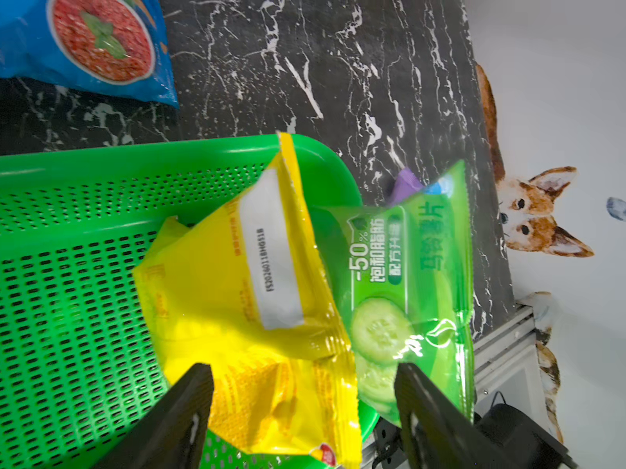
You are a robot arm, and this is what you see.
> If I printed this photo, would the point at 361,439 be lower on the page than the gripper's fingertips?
Yes.
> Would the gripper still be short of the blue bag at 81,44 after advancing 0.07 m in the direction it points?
Yes.
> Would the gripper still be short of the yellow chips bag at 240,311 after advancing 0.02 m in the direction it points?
Yes.
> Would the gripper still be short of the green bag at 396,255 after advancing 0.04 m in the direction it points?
Yes.
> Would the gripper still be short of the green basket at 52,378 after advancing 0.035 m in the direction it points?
Yes.
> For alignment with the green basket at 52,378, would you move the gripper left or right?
Aligning the TCP with the green basket at 52,378 requires a shift to the left.
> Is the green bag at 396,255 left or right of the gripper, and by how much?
The sideways correction needed to align the end effector with the green bag at 396,255 is 5.4 cm right.
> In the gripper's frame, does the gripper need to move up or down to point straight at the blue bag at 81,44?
In the tool frame, the vertical direction toward the blue bag at 81,44 is up.
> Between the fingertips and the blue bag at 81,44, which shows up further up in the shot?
In the shot, the blue bag at 81,44 appears further up.
